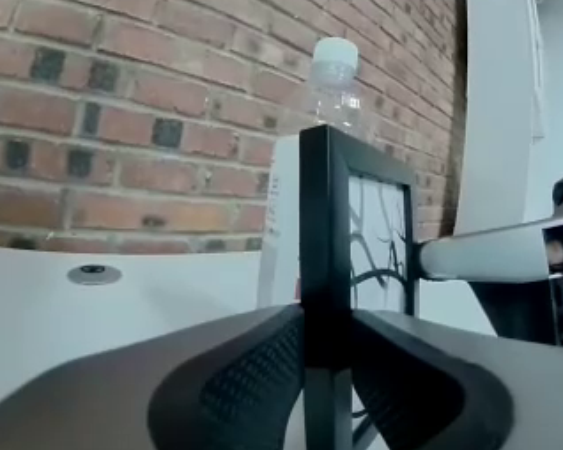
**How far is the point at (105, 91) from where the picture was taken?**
0.310 metres.

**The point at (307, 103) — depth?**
0.146 metres.

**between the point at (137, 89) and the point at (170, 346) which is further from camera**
The point at (137, 89).

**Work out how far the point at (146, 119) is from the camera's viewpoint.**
0.349 metres.

